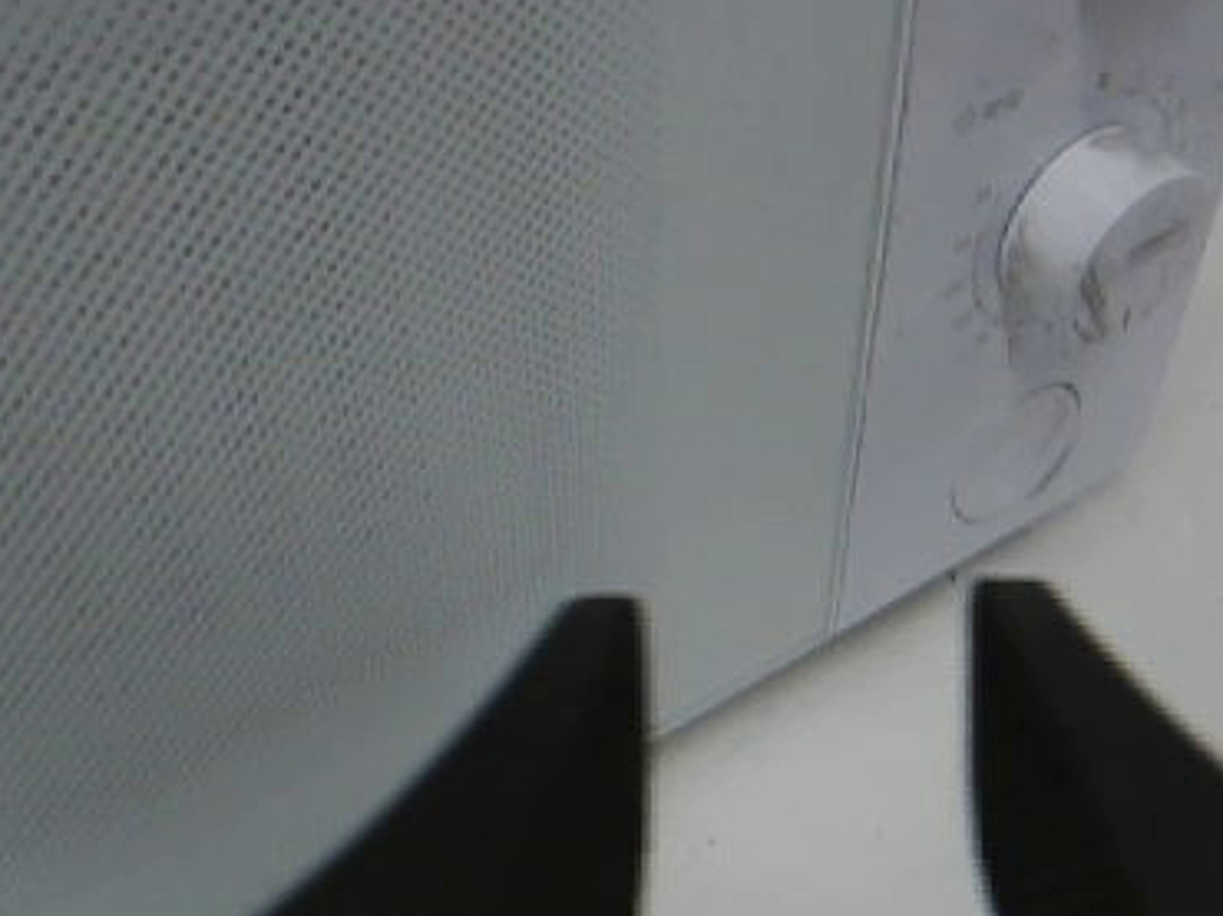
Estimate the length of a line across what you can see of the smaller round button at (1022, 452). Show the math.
Physical span ~ 3.6 cm
Opposite edges: (955, 506), (1079, 407)
Span in the image = sqrt((1079 - 955)**2 + (506 - 407)**2) = 159 px
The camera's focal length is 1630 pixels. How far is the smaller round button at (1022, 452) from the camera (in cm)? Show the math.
Depth = focal length * physical span / span in the image = 1630 * 3.6 / 159 = 36.9 cm
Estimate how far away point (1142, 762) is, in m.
0.09
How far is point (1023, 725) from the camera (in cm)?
9.9
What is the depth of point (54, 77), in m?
0.17
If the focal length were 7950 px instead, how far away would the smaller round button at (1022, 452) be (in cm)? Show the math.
Depth = focal length * physical span / span in the image = 7950 * 3.6 / 159 = 180.0 cm
